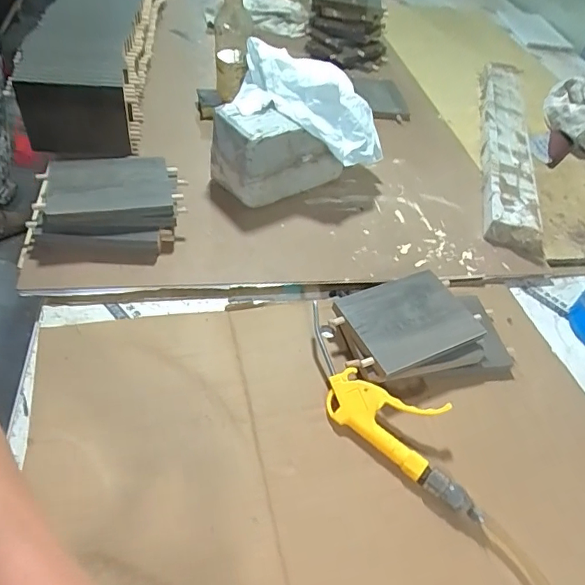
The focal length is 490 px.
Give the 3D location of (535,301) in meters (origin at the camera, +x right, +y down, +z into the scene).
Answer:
(0.360, 0.013, 0.723)

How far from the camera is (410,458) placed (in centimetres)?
49.9

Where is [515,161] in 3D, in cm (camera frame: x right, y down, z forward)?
(40.7, -23.9, 88.8)

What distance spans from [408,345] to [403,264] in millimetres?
178

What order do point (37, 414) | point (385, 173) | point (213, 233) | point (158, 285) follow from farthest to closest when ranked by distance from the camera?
point (385, 173) → point (213, 233) → point (158, 285) → point (37, 414)

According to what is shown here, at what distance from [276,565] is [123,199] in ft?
1.536

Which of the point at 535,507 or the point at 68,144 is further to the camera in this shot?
the point at 68,144

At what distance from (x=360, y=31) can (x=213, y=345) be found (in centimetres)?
89.5

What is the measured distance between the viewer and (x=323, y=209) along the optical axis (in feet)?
2.554

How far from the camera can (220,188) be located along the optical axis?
0.756 m

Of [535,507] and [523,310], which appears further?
[523,310]

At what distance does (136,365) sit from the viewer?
1.829ft

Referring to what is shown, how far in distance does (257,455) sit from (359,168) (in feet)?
1.700

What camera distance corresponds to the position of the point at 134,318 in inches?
23.89

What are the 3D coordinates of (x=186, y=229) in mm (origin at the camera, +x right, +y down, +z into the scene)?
(-150, -89, 686)

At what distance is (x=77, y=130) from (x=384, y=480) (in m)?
0.648

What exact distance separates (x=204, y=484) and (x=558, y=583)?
0.347 metres

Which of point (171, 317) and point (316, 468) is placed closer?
point (316, 468)

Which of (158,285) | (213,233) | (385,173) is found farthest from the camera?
(385,173)

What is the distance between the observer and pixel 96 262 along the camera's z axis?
63.7 centimetres

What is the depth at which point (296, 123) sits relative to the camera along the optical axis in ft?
2.283

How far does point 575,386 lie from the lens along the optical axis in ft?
2.048

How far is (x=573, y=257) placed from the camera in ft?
2.532
